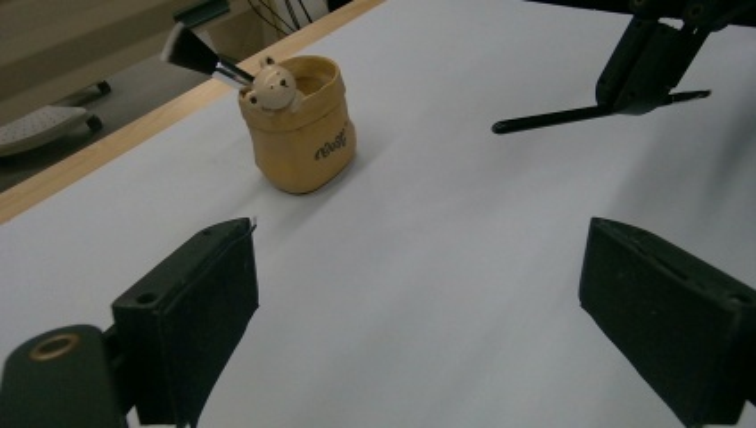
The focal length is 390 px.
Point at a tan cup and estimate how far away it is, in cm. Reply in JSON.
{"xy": [305, 138], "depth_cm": 27.7}
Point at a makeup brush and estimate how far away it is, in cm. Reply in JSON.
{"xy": [188, 52], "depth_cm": 24.6}
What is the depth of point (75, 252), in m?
0.30
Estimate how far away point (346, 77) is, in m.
0.44
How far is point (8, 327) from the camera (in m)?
0.26
